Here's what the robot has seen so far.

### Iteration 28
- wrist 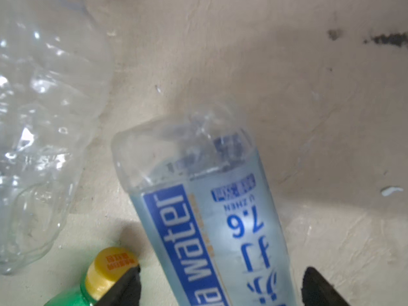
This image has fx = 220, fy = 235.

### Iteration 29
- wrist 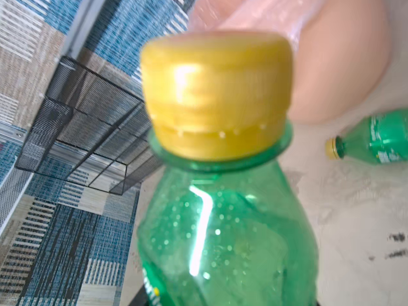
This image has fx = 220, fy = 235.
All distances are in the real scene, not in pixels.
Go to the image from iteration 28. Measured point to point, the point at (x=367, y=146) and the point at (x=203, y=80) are 96 millimeters apart.
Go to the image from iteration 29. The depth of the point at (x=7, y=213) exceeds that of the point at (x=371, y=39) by 356 millimeters.
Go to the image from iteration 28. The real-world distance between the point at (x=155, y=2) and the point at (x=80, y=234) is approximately 154 millimeters.
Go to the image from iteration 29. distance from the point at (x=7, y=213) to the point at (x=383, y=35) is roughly 904 millimeters
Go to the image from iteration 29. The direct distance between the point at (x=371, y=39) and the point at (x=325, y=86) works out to 77 millimeters.
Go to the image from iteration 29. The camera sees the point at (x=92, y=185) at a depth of 851 millimeters.
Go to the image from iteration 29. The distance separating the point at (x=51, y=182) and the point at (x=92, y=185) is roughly 122 millimeters.
